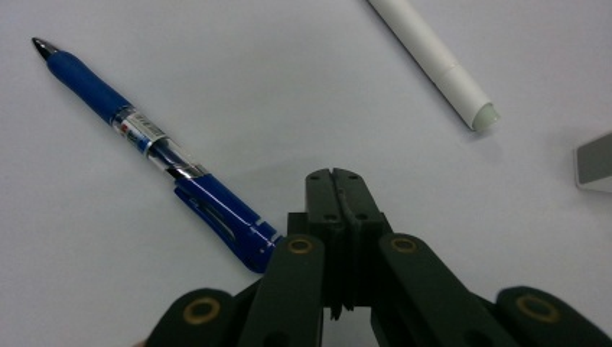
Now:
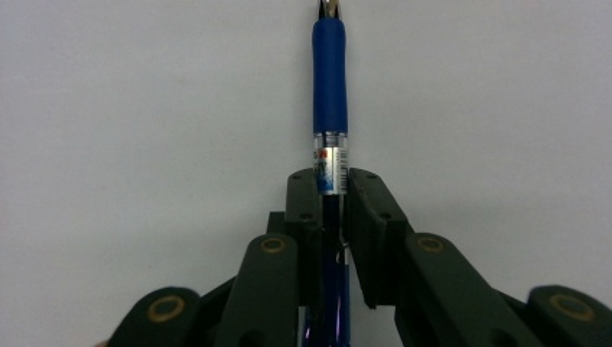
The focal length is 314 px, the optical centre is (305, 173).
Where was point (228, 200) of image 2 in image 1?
[14, 200]
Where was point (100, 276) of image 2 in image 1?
out of view
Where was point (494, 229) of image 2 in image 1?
[269, 176]
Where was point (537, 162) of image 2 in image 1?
[297, 116]
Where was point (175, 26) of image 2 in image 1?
out of view
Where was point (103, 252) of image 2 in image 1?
out of view
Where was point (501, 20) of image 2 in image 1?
[251, 19]
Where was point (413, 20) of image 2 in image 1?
[179, 29]
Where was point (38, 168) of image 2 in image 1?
out of view
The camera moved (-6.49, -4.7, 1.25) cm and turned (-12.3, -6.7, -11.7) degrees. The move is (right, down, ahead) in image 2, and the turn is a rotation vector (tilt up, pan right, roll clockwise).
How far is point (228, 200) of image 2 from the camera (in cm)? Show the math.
In image 1: (14, 200)
Lens distortion: small
With the camera's turn undone = (14, 200) rotated by (12.3, 6.7, 11.7) degrees = (77, 81)
Shift in x = 77 − 228 = -151 px
Pixels from centre = 77 − 305 = -228 px
Depth = (focal length × move right − pixels from centre × move ahead) / shift = (314 × (-6.49) − (-228) × 1.25) / (-151) = (-2037.86 − (-285)) / (-151) = -1752.86 / (-151) = 11.6 cm
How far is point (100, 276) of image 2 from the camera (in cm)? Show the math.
In image 1: out of view, so can't triangulate
Depth by eye ≈ 11.3 cm
